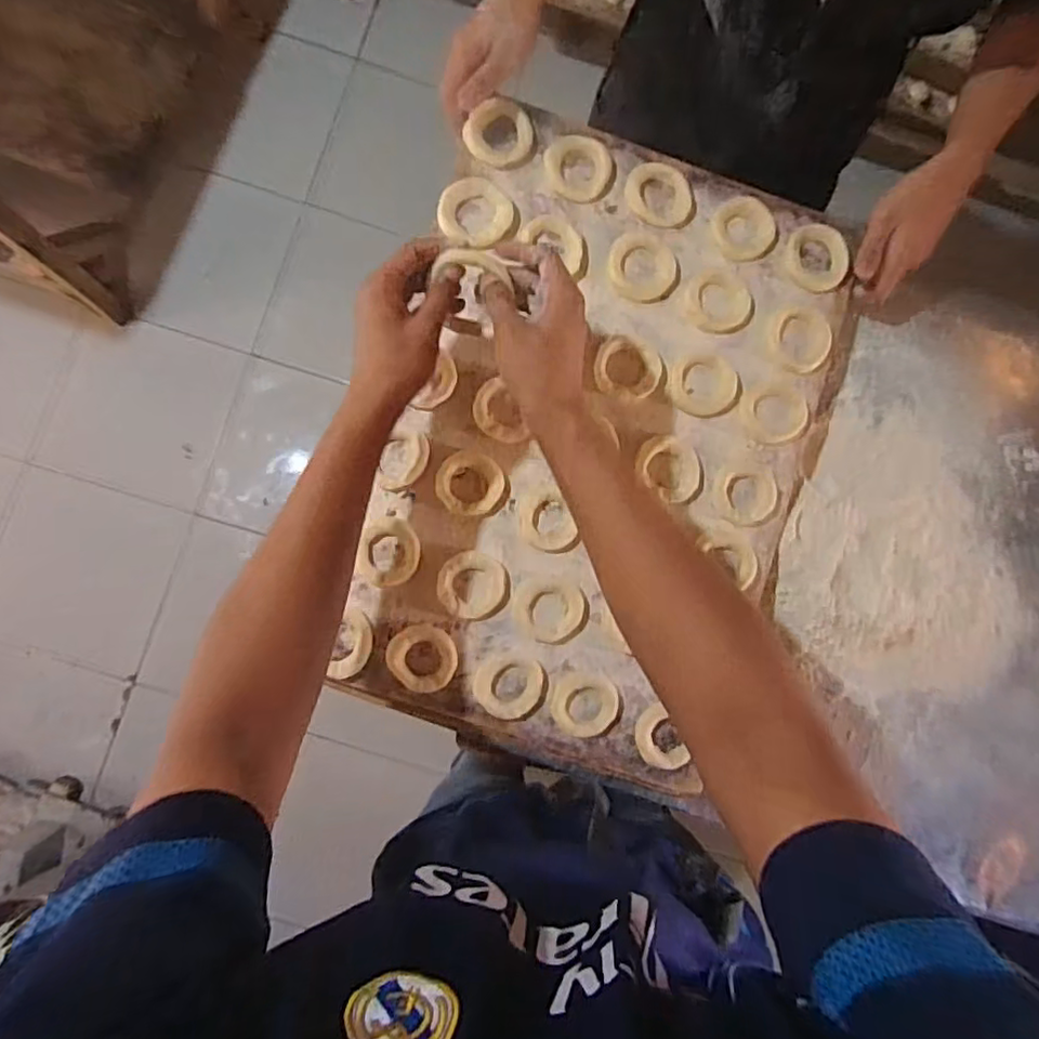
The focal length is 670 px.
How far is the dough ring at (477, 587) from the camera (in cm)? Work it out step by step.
Opposite edges: (436, 587), (509, 587)
True size ≈ 6.9 cm
Size in the image = 509 - 436 = 73 px
Distance from the camera = focal length · true size / size in the image = 670 · 6.9 / 73 = 63.3 cm
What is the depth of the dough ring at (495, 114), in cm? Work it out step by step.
Opposite edges: (461, 132), (535, 132)
True size ≈ 7.3 cm
Size in the image = 535 - 461 = 74 px
Distance from the camera = focal length · true size / size in the image = 670 · 7.3 / 74 = 66.1 cm
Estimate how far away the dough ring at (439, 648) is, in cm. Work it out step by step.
Opposite edges: (385, 658), (458, 658)
True size ≈ 6.8 cm
Size in the image = 458 - 385 = 73 px
Distance from the camera = focal length · true size / size in the image = 670 · 6.8 / 73 = 62.4 cm
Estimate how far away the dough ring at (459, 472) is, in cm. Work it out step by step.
Opposite edges: (434, 486), (509, 487)
True size ≈ 7.1 cm
Size in the image = √((509 - 434)² + (487 - 486)²) = 75 px
Distance from the camera = focal length · true size / size in the image = 670 · 7.1 / 75 = 63.4 cm
